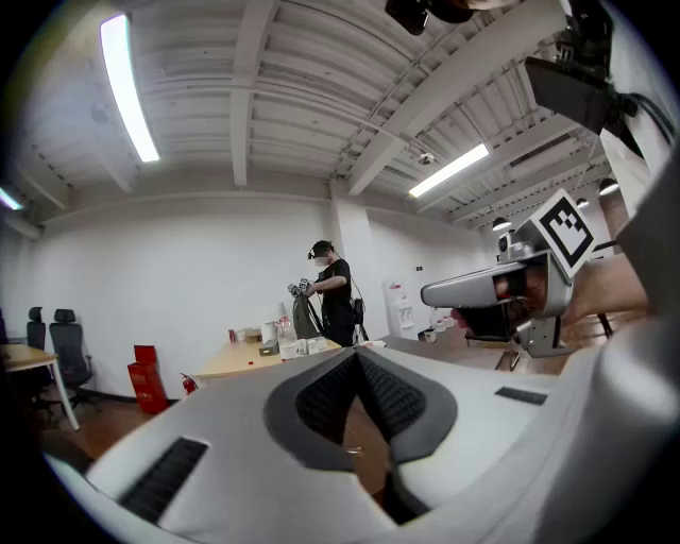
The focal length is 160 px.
Estimate depth: the spot at (410,145). around 1.38 m
I want to know how far the spot at (236,364) is from the camera. around 0.81 m
hey which is further back, the spot at (454,332) or the spot at (206,193) the spot at (454,332)
Which object has the greater depth, the spot at (265,145) or the spot at (333,190)? the spot at (333,190)
Guess how far the spot at (412,289) is from the lens. around 2.77 m
